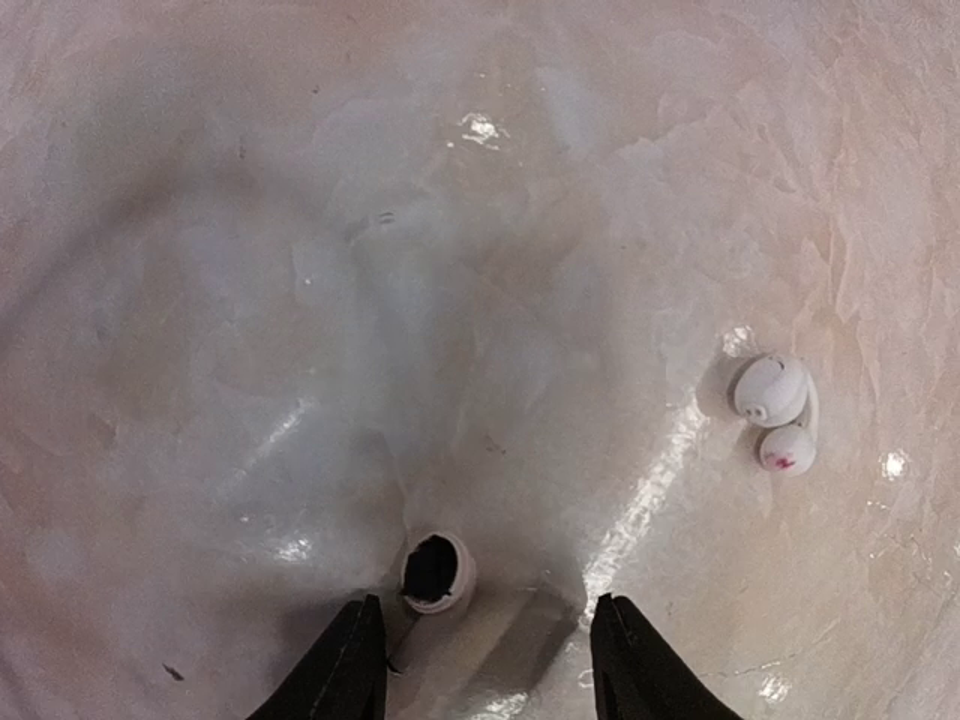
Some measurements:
The z-distance from the camera to the earbud at pixel (774, 393) is 3.9 inches.
The earbud at pixel (774, 393) is positioned to the gripper's right.
Measured in the wrist cam image, the earbud at pixel (774, 393)'s vertical distance from the end effector's aim line is 1.5 inches up.
